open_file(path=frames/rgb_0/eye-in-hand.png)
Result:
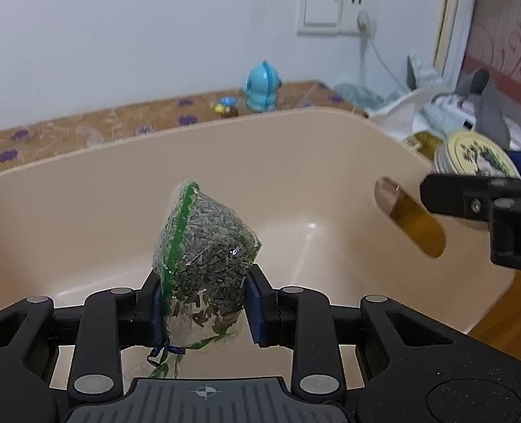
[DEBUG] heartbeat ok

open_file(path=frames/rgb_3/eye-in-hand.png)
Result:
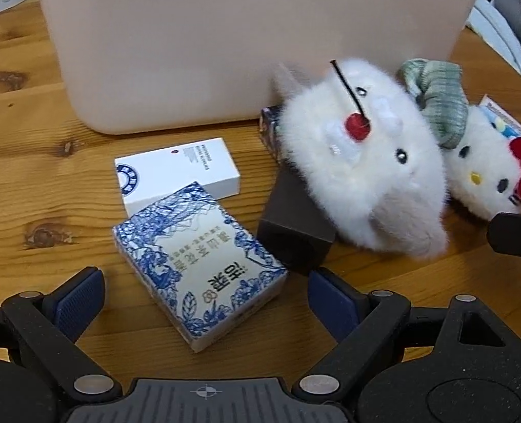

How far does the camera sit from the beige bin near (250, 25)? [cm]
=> Roughly 16.9 centimetres from the viewpoint.
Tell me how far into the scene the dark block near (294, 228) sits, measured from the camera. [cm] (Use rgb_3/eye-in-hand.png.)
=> The dark block near (294, 228) sits about 15.9 centimetres away.
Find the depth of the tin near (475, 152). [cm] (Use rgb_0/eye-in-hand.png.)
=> It's roughly 17.2 centimetres from the lens.
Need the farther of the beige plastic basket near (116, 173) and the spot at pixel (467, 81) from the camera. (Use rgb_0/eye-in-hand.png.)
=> The spot at pixel (467, 81), I'd say.
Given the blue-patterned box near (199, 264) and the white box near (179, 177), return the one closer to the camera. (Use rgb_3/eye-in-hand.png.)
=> The blue-patterned box is nearer.
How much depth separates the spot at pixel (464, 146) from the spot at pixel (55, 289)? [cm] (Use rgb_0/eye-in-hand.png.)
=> The gap is 9.7 centimetres.
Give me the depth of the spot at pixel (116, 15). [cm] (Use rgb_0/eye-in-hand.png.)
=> Maybe 44.4 centimetres.
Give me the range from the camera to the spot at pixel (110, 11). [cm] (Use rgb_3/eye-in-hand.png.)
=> It's roughly 14.1 centimetres from the lens.
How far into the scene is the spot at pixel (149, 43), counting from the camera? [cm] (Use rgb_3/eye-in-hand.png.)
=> The depth is 16.2 centimetres.
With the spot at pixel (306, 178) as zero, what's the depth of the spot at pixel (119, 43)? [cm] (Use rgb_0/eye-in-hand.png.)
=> About 14.1 centimetres further away.
